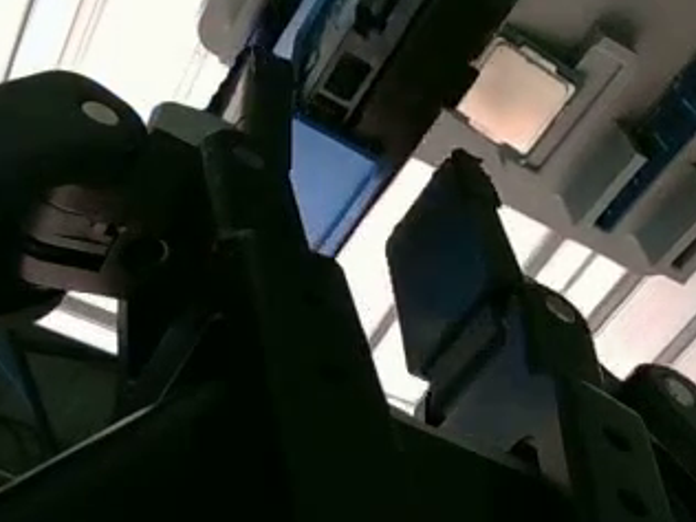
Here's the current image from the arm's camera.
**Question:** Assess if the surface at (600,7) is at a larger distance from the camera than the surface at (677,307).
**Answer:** no

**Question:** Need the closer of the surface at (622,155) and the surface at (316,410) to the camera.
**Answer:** the surface at (316,410)

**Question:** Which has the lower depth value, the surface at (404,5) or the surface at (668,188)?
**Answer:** the surface at (404,5)

